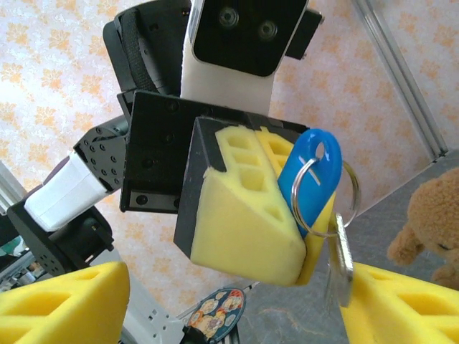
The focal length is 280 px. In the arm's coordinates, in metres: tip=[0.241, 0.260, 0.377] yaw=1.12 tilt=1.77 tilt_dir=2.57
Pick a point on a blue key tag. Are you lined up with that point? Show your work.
Blue key tag: pixel (318, 186)
Going straight down, the gripper lands at: (233, 275)
Error right in the picture ≈ 0.037 m
Error up in the picture ≈ -0.010 m (as if seen from straight overhead; perspective puts the point's pixel above the landing spot)
Picture right, in the arm's axes = (cos(yaw), sin(yaw)) = (cos(1.12), sin(1.12)) = (0.436, 0.900)
Picture up, in the arm's axes = (-sin(yaw), cos(yaw)) = (-0.900, 0.436)
Move = error right × picture right + error up × picture up = 0.037 × (0.436, 0.900) + (-0.010) × (-0.900, 0.436) = (0.025, 0.029) m
Goal = tip + move = (0.241, 0.260) + (0.025, 0.029) = (0.266, 0.289) m
Length of the move = √(0.025² + 0.029²) = 0.038 m
Lined up (within 0.02 m)? 0.038 ≥ 0.02, so no
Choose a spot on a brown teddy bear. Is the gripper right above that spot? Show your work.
Brown teddy bear: pixel (431, 228)
Going straight down, the gripper lands at: (233, 275)
Error right in the picture ≈ 0.147 m
Error up in the picture ≈ 0.207 m
Picture right, in the arm's axes = (cos(yaw), sin(yaw)) = (cos(1.12), sin(1.12)) = (0.436, 0.900)
Picture up, in the arm's axes = (-sin(yaw), cos(yaw)) = (-0.900, 0.436)
Move = error right × picture right + error up × picture up = 0.147 × (0.436, 0.900) + 0.207 × (-0.900, 0.436) = (-0.122, 0.223) m
Goal = tip + move = (0.241, 0.260) + (-0.122, 0.223) = (0.119, 0.483) m
Length of the move = √((-0.122)² + 0.223²) = 0.254 m
Lined up (within 0.02 m)? 0.254 ≥ 0.02, so no
